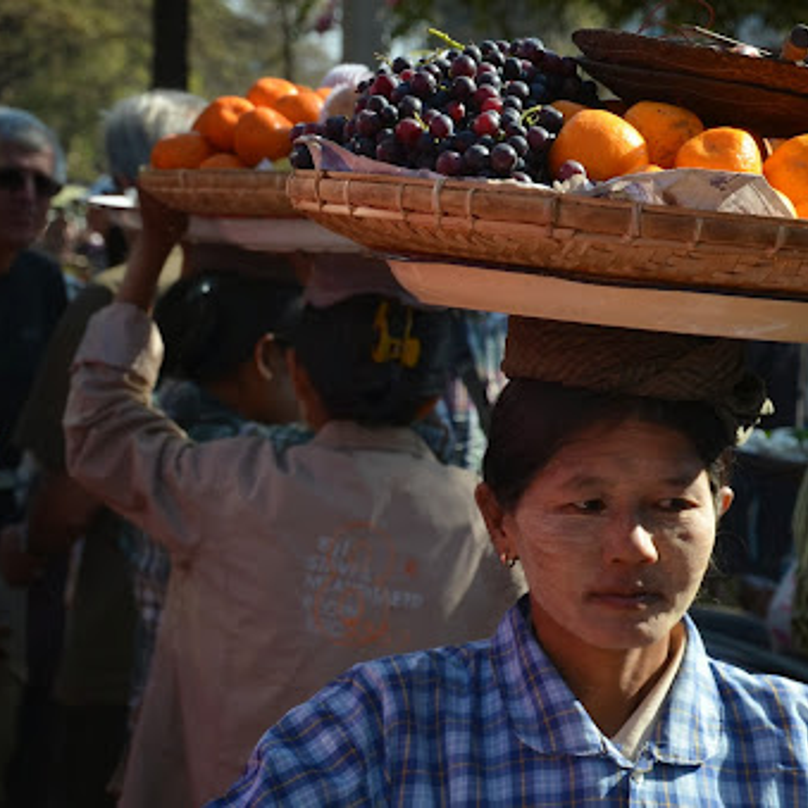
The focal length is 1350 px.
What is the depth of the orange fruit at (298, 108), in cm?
275.6
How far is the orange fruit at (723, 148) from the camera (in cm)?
153.5
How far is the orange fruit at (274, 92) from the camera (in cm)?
284.6
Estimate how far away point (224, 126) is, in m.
2.711
